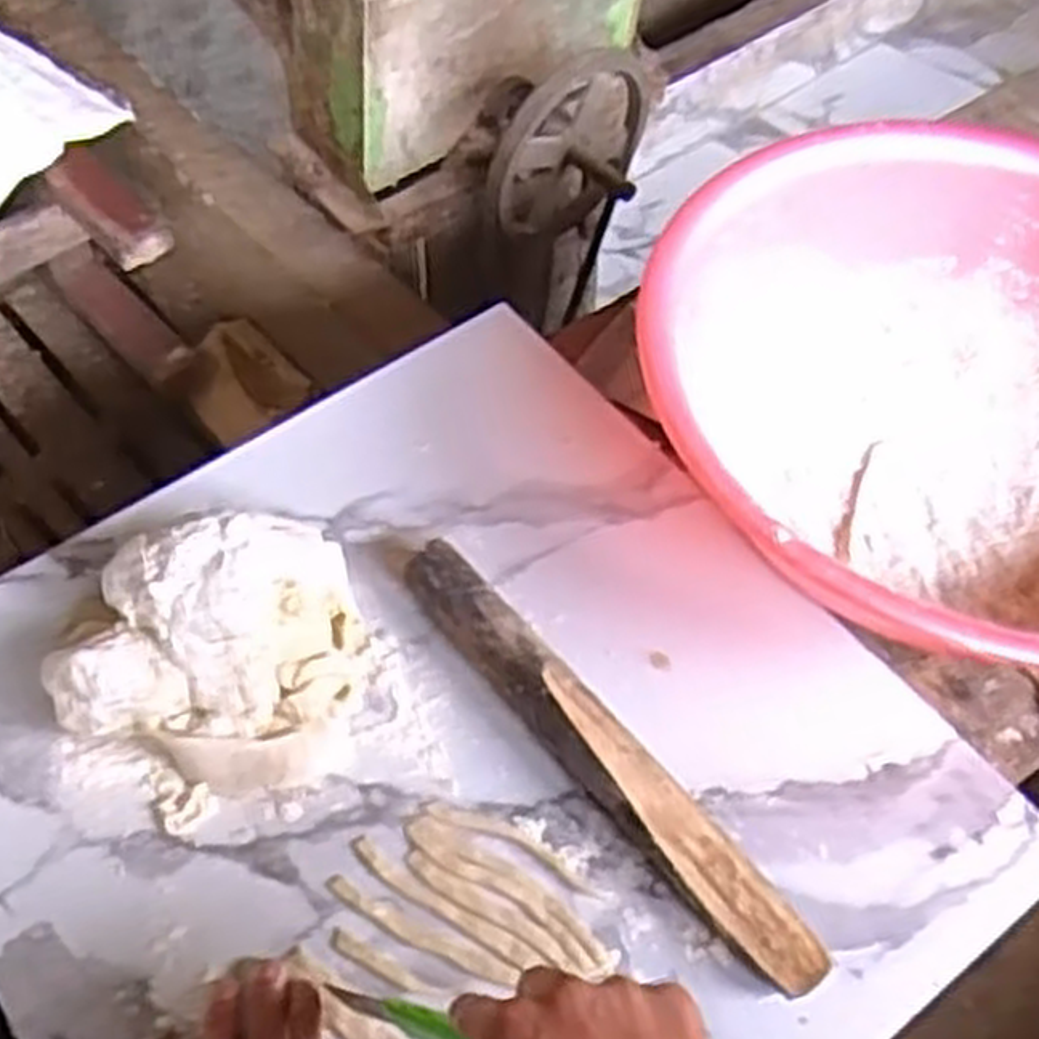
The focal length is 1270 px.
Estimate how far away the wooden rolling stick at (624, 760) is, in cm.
68.5
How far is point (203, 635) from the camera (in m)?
0.666
